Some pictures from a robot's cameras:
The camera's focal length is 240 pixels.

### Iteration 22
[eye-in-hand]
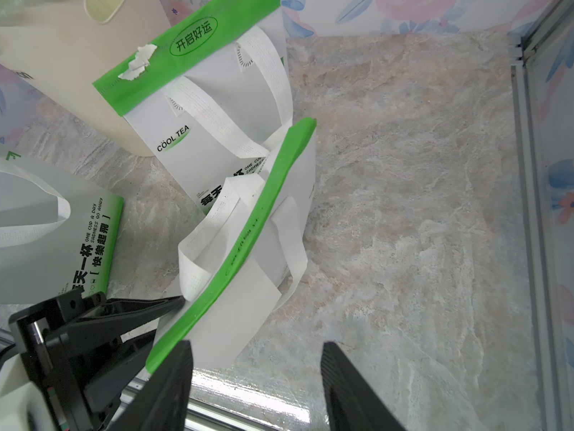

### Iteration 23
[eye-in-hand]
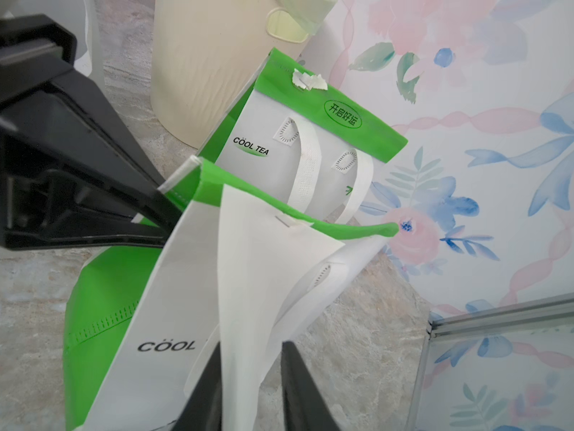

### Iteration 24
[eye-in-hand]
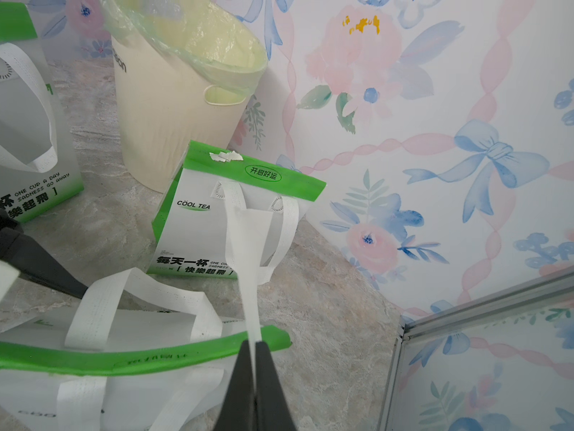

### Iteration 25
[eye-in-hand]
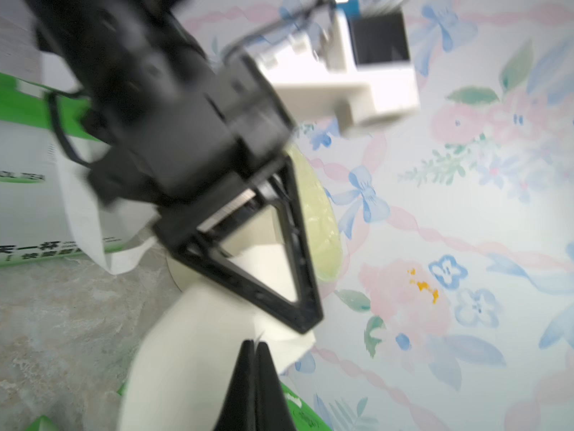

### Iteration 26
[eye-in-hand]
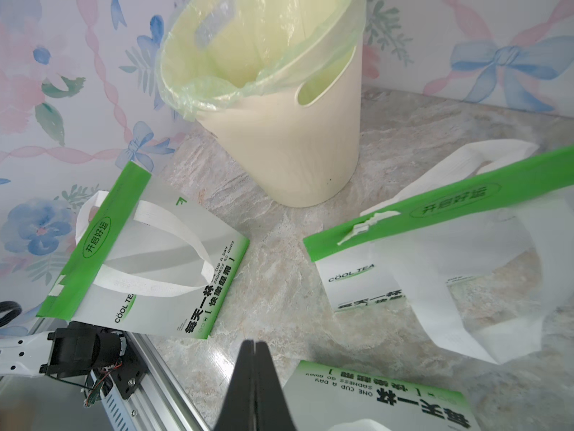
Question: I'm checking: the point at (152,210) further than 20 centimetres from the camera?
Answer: yes

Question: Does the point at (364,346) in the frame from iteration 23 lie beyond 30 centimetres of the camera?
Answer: yes

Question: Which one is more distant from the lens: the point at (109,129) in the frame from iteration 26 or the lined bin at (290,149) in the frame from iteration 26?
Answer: point at (109,129) in the frame from iteration 26

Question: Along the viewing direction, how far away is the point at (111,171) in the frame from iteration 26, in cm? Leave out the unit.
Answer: 63.5

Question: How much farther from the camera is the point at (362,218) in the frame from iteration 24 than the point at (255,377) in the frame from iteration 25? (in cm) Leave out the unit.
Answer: 59.4

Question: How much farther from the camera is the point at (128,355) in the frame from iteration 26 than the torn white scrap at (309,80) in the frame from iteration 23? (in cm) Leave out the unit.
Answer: 26.7

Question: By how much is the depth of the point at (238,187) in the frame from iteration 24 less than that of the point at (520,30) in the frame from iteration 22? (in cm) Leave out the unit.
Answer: 22.8

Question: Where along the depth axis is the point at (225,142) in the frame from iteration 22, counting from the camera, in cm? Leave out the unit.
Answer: 25.4

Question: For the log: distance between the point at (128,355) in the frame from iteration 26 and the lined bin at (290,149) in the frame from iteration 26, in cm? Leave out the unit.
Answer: 52.4

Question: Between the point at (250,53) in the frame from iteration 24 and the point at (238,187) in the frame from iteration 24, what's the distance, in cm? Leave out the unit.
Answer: 34.1

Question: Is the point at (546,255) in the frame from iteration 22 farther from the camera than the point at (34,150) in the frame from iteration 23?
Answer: yes

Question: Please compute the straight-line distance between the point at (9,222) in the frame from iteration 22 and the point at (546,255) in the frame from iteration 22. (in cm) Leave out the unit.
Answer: 77.5

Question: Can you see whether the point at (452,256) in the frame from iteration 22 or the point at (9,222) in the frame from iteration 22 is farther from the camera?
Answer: point at (452,256) in the frame from iteration 22

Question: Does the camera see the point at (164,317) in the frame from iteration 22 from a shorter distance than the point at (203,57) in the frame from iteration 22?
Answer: yes

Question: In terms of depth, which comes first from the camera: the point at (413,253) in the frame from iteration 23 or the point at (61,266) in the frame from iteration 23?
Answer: point at (61,266) in the frame from iteration 23

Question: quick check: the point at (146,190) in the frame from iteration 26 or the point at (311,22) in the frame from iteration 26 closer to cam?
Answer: point at (146,190) in the frame from iteration 26

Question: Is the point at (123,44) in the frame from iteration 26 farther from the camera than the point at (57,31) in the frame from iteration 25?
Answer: yes

